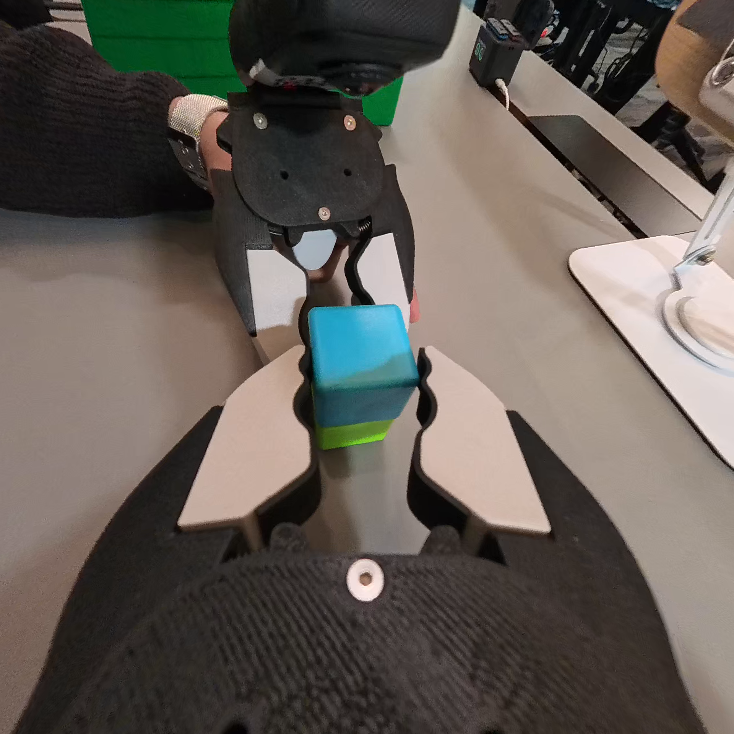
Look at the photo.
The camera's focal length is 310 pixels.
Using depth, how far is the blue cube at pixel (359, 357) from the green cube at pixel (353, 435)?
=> They're about 0.062m apart.
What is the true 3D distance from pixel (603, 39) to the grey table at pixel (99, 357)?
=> Best guess: 2.707m.
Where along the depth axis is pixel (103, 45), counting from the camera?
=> That's 0.241m.
